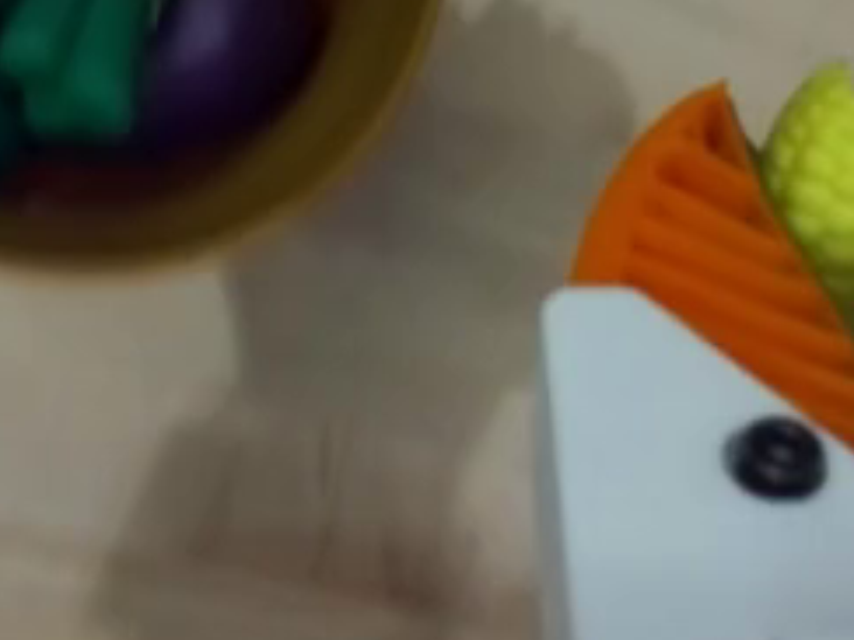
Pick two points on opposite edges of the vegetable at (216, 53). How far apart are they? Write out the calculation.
Real size ≈ 3.6 cm
Edge pixels: (158, 31), (299, 84)
Apparent size = √((299 − 158)² + (84 − 31)²) = 151 px
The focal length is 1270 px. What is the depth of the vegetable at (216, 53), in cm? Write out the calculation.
Distance from the camera = focal length × real size ÷ apparent size = 1270 × 3.6 ÷ 151 = 30.3 cm
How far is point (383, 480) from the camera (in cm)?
35.6
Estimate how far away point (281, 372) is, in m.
0.35
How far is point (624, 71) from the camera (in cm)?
38.1
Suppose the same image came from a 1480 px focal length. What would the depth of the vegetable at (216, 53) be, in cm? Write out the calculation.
Distance from the camera = focal length × real size ÷ apparent size = 1480 × 3.6 ÷ 151 = 35.3 cm
